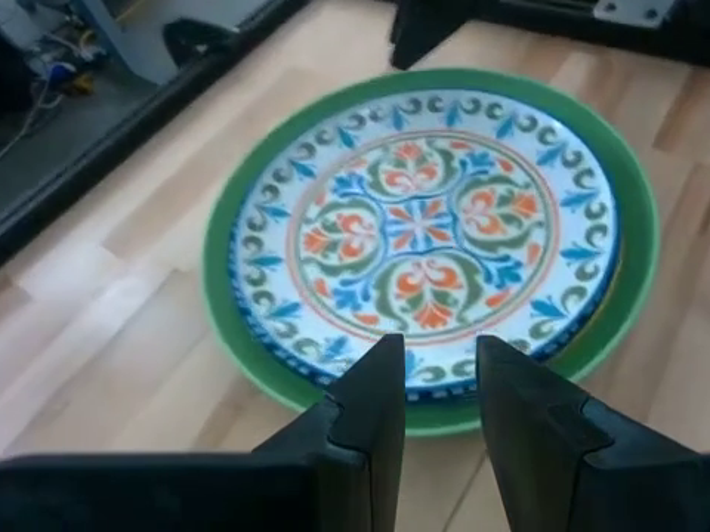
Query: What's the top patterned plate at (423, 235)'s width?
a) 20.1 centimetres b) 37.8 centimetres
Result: a) 20.1 centimetres
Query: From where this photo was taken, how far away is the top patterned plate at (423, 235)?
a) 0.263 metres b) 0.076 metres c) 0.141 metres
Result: a) 0.263 metres
